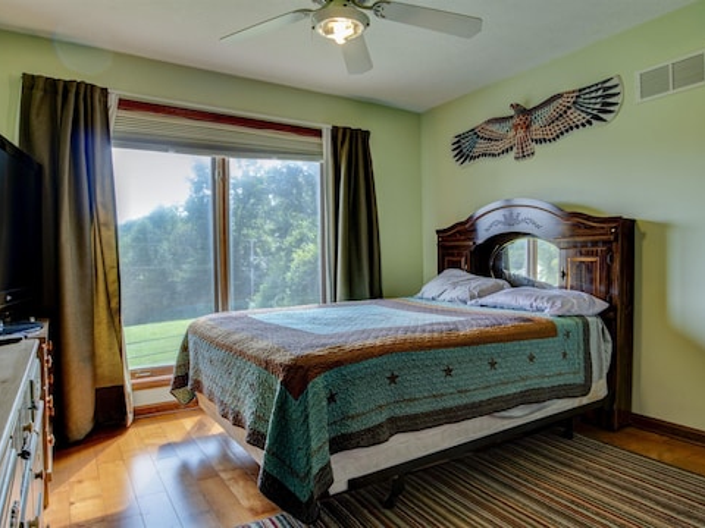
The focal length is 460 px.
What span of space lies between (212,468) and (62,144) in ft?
7.17

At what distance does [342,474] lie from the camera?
1843mm

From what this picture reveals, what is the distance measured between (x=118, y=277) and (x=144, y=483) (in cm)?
139

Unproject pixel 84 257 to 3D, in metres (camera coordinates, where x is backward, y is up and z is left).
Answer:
(-3.02, 0.04, 1.73)

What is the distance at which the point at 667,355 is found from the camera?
2.80m

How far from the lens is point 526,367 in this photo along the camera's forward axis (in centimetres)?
242

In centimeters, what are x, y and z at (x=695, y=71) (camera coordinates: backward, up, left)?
(-265, 112, -199)

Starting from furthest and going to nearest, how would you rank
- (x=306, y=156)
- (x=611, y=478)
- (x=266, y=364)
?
1. (x=306, y=156)
2. (x=611, y=478)
3. (x=266, y=364)

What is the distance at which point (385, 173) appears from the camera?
4479 mm

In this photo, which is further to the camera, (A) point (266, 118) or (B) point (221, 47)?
(A) point (266, 118)

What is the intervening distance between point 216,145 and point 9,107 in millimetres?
1283

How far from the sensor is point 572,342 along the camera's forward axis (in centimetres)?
265

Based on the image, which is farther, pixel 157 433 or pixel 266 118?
pixel 266 118

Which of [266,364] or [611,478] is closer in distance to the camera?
[266,364]

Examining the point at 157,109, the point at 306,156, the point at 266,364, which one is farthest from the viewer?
the point at 306,156

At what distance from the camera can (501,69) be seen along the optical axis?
357 cm

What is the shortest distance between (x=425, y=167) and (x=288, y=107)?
1514mm

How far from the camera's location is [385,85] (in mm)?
3905

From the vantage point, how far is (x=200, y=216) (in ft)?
12.0

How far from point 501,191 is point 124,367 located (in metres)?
3.16

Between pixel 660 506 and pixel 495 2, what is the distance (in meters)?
2.67

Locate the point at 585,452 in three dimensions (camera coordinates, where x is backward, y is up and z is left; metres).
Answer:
(-2.58, -1.06, -1.31)

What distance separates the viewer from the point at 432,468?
2449 mm
